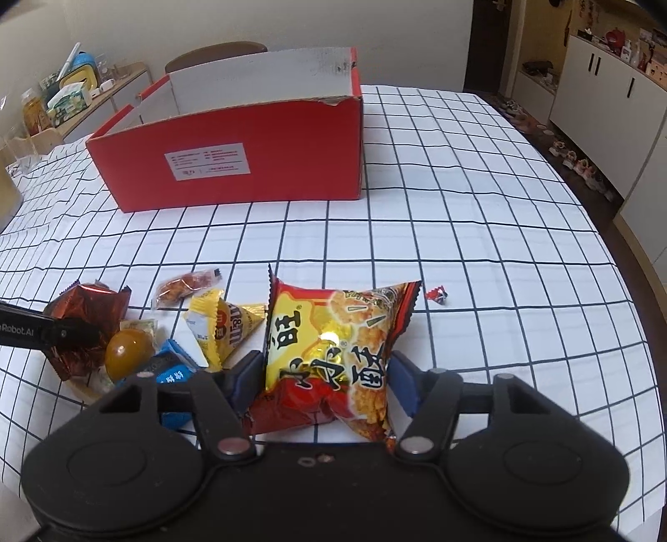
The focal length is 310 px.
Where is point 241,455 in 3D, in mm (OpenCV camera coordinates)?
(-17, 33, 52)

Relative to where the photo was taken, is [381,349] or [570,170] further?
[570,170]

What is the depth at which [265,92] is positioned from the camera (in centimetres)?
37.4

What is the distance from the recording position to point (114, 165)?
0.807 ft

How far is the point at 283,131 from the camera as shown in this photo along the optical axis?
22.5cm

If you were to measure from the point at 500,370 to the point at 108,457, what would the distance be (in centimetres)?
21.6

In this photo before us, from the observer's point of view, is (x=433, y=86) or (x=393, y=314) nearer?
(x=393, y=314)

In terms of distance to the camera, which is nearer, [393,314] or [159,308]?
[393,314]

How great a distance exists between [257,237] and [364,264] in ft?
0.318

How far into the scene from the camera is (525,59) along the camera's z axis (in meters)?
1.787

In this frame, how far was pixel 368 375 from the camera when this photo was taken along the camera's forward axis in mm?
123

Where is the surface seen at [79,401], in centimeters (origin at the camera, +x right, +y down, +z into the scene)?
(-20.3, 9.6, 18.0)

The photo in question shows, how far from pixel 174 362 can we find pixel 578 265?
352mm

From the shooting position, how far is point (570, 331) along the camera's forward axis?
0.634 ft

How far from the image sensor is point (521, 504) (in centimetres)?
3.5

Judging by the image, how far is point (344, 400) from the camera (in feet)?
0.395

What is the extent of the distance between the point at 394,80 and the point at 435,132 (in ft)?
2.918
